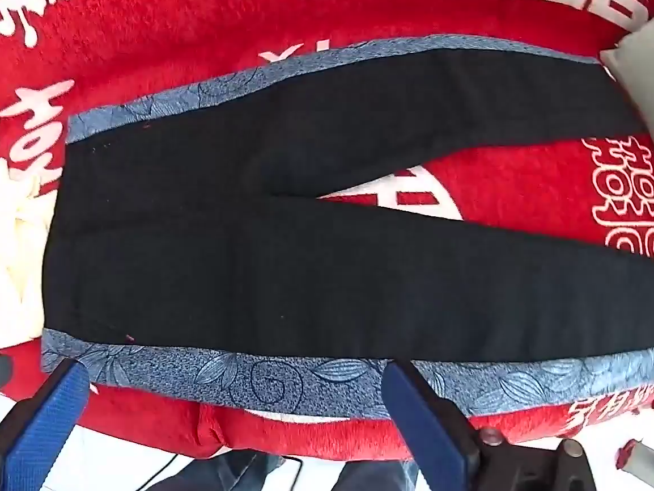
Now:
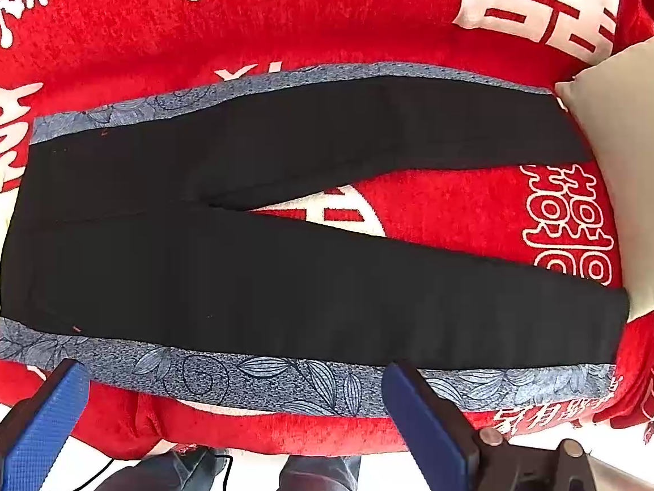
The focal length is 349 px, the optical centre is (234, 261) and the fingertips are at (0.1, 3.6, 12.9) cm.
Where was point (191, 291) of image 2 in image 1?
[257, 290]
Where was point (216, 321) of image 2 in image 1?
[287, 322]
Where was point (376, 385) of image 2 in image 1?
[460, 382]
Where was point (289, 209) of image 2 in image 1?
[359, 195]
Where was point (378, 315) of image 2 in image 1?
[460, 307]
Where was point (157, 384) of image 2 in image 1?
[222, 393]
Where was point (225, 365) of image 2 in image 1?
[299, 370]
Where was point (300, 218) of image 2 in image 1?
[371, 204]
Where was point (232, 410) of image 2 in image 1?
[306, 417]
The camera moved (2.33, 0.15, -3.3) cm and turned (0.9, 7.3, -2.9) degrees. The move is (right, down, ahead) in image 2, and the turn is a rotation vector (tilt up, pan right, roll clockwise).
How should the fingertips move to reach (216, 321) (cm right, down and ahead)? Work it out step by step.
Same point in image 1: (287, 322)
Lens distortion: too large to triangulate
Depth ≈ 34.4 cm
Right of the camera = (x − centre x) × depth ÷ focal length = (216 − 234) × 34.4 ÷ 349 = -1.8 cm
Down from the camera = (y − centre y) × depth ÷ focal length = (321 − 261) × 34.4 ÷ 349 = 5.9 cm
From the fingertips = (right, down, depth) − fingertips = (-1.8, 5.9, 34.4) − (0.1, 3.6, 12.9) = (-1.9, 2.3, 21.5) cm
Between the fingers? no
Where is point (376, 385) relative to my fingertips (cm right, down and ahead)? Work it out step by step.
Same point in image 1: (460, 382)
Lens distortion: too large to triangulate
Depth ≈ 30.0 cm
Right of the camera ≈ 13.6 cm
Down from the camera ≈ 11.8 cm
From the fingertips = (right, down, depth) − fingertips = (13.6, 11.8, 30.0) − (0.1, 3.6, 12.9) = (13.5, 8.2, 17.1) cm
Between the fingers? no
